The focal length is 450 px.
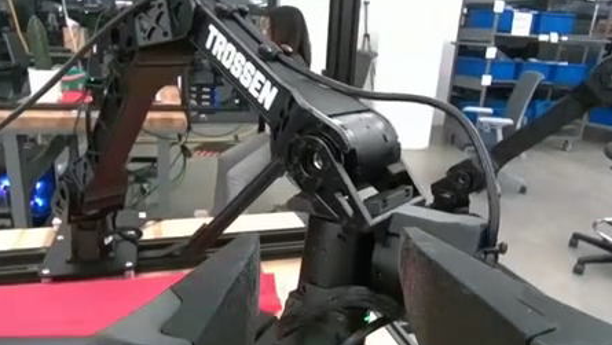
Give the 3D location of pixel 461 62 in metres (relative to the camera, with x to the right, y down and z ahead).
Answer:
(1.815, -1.291, 5.294)

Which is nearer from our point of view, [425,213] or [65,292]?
[425,213]

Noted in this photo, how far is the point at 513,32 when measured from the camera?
4804 mm

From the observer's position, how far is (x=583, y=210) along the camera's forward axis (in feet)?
11.857

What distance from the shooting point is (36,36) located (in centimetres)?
187.8

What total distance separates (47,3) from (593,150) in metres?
6.197

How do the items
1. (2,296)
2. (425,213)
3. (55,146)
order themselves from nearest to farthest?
(425,213)
(2,296)
(55,146)

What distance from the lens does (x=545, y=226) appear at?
3241 millimetres

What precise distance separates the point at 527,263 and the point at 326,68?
8.138 feet

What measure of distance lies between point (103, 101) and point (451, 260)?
49.7 cm

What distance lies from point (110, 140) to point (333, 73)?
322mm

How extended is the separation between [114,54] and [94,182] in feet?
0.601

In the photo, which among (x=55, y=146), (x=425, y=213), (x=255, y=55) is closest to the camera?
(x=425, y=213)

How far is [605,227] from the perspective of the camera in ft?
10.471

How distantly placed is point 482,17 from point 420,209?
5.327 meters

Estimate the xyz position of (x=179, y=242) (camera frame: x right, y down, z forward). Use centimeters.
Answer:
(-19.8, 10.9, 68.7)

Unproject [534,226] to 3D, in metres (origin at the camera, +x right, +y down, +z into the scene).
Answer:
(1.620, 0.381, 3.227)

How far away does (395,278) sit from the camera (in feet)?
0.935

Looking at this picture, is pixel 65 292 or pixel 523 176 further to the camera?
pixel 523 176

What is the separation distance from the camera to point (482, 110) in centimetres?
456.0

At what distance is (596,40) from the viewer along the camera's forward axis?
16.201 ft

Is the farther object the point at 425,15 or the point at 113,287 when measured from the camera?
the point at 425,15

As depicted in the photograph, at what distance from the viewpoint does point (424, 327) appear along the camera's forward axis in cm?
9.2
